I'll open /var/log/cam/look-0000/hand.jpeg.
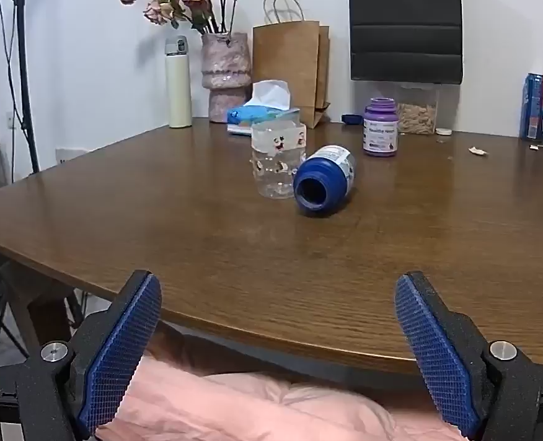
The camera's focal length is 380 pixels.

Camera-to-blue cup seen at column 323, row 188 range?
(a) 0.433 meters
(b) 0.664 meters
(a) 0.433 meters
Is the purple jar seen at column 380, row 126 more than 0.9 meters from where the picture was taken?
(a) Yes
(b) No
(b) No
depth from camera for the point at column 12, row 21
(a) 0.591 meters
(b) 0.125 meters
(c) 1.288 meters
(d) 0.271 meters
(c) 1.288 meters
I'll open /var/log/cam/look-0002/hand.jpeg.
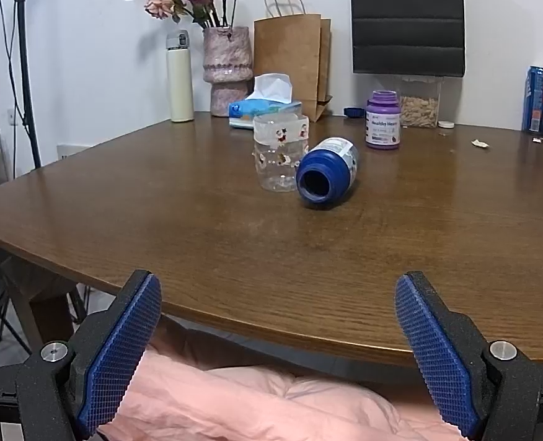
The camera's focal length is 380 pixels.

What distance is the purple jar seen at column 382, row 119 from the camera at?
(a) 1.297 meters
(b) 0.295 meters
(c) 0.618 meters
(c) 0.618 meters
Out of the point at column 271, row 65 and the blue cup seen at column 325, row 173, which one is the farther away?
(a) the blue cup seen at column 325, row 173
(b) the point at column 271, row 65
(b) the point at column 271, row 65
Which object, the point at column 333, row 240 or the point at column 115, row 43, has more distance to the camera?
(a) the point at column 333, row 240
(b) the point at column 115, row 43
(b) the point at column 115, row 43
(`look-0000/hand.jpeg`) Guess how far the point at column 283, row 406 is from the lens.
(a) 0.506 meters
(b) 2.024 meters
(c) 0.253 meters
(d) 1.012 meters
(c) 0.253 meters
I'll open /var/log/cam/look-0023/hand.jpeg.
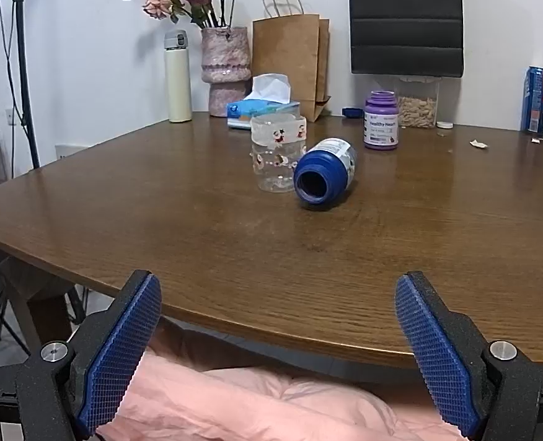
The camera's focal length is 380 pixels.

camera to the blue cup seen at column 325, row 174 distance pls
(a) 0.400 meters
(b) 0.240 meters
(a) 0.400 meters
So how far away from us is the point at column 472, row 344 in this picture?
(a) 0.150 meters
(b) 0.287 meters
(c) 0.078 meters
(c) 0.078 meters
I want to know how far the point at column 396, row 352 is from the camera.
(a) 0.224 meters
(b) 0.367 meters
(a) 0.224 meters
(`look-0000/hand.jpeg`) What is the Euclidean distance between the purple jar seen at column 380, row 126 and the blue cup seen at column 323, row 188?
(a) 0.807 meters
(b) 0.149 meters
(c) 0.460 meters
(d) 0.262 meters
(d) 0.262 meters
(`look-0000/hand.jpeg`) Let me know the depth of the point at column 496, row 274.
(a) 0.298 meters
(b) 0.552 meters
(a) 0.298 meters
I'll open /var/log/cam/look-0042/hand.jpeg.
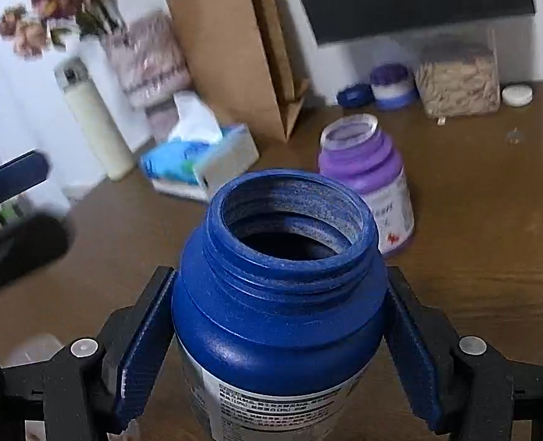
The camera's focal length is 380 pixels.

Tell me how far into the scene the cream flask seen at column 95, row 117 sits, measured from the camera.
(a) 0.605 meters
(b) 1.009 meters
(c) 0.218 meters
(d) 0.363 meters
(a) 0.605 meters
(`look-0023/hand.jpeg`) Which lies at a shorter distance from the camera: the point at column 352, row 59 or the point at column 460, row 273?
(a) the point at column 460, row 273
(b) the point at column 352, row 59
(a) the point at column 460, row 273
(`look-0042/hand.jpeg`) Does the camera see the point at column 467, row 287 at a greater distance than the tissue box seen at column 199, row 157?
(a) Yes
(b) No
(b) No
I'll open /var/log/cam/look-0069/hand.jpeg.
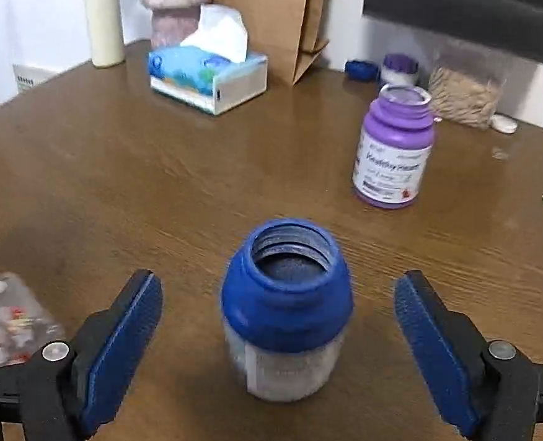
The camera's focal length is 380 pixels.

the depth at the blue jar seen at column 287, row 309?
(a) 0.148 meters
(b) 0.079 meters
(a) 0.148 meters
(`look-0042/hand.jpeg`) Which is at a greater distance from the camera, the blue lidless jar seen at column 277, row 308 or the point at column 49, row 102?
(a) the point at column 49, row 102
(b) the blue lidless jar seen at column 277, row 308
(a) the point at column 49, row 102
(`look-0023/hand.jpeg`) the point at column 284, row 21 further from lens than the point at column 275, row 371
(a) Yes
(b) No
(a) Yes
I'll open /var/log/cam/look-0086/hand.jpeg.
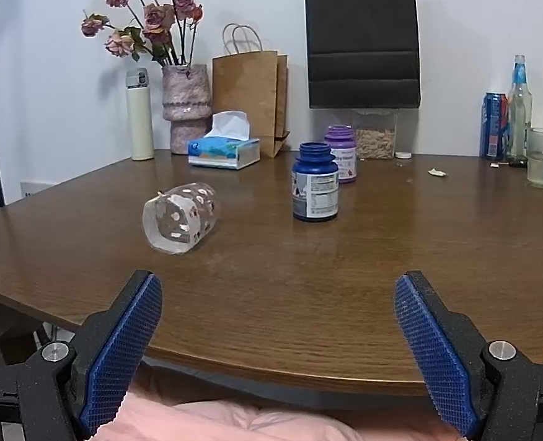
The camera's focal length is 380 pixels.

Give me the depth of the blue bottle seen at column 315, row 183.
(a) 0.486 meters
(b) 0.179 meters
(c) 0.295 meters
(a) 0.486 meters
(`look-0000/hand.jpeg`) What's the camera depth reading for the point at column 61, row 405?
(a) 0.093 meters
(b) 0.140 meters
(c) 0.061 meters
(c) 0.061 meters
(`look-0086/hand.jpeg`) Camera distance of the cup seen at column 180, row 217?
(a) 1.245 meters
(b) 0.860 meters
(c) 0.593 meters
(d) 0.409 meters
(d) 0.409 meters
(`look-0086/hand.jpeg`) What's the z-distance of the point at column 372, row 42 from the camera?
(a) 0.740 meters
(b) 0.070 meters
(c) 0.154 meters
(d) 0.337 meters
(a) 0.740 meters
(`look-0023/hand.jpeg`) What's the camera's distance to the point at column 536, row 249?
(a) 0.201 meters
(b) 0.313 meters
(b) 0.313 meters
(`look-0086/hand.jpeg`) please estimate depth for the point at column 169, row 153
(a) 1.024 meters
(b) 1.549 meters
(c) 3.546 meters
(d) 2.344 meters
(a) 1.024 meters
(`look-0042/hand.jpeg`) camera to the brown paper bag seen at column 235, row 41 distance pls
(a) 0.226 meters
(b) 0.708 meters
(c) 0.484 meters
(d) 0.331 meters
(c) 0.484 meters
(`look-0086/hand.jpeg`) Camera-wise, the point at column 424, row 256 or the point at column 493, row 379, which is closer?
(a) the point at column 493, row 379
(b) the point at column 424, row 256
(a) the point at column 493, row 379
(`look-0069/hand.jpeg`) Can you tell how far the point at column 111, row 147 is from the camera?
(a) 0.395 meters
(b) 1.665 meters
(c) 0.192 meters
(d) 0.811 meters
(a) 0.395 meters
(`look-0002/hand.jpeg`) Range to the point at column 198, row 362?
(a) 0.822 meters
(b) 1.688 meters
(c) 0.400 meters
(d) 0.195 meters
(c) 0.400 meters
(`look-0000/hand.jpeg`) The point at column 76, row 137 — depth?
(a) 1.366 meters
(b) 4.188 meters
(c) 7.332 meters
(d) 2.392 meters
(a) 1.366 meters
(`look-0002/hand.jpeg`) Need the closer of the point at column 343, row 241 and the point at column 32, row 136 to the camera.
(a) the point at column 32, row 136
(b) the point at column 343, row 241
(b) the point at column 343, row 241
